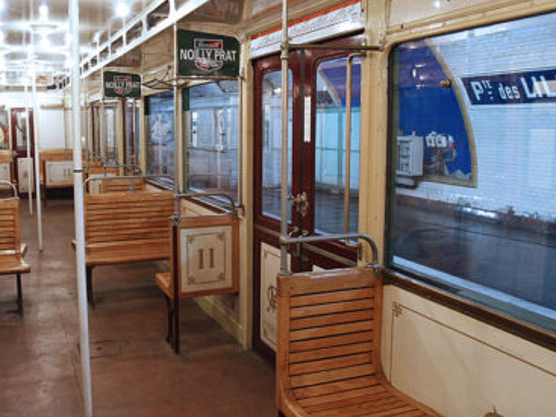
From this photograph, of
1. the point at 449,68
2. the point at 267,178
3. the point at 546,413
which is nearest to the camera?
the point at 546,413

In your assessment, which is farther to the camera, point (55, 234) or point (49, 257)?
point (55, 234)

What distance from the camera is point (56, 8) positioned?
225 inches

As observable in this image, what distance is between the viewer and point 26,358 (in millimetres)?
4691

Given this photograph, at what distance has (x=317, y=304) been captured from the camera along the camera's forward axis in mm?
3122

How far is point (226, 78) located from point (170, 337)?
7.54 ft

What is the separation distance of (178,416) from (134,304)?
8.27ft

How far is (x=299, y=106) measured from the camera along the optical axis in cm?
427

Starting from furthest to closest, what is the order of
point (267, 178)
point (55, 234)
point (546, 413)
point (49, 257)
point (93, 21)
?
point (55, 234)
point (49, 257)
point (93, 21)
point (267, 178)
point (546, 413)

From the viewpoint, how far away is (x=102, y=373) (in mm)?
4457

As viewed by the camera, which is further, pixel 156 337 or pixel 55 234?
pixel 55 234

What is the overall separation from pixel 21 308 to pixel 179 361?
7.14ft

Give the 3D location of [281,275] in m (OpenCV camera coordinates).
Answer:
(0.01, 0.34, 3.00)

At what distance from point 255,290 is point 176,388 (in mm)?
1174

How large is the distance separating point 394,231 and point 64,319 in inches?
147

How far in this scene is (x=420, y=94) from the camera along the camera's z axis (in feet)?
10.1

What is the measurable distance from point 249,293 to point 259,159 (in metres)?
1.18

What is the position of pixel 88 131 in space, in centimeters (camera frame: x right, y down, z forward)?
(-364, -148, 1088)

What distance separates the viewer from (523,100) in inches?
103

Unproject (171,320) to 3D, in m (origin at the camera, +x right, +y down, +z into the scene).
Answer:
(-0.93, 0.98, 5.05)

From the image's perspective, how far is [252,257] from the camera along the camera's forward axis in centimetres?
512

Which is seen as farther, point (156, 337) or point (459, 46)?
point (156, 337)

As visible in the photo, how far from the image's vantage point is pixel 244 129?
487 centimetres
